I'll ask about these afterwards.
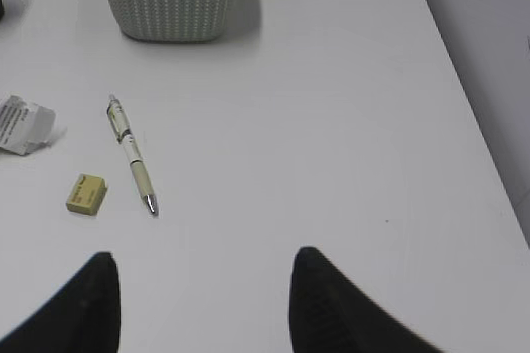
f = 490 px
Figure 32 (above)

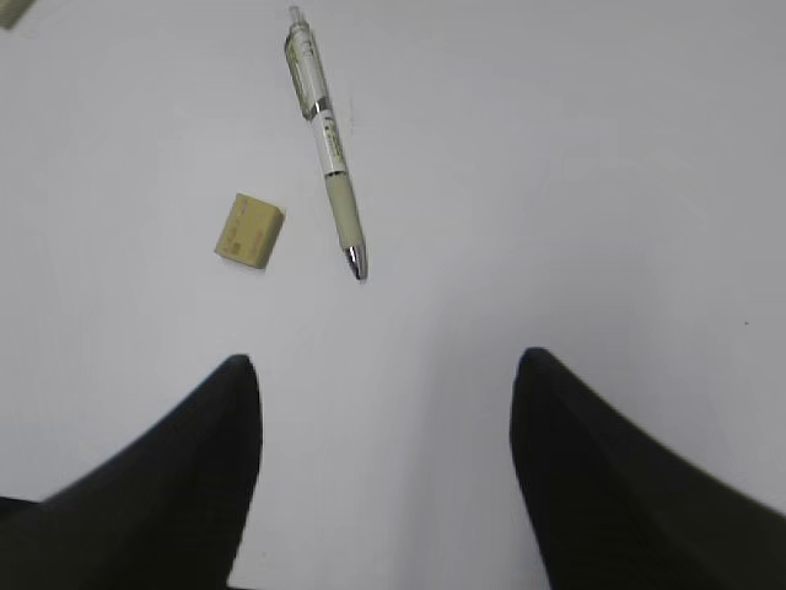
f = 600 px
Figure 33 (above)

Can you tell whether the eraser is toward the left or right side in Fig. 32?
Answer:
left
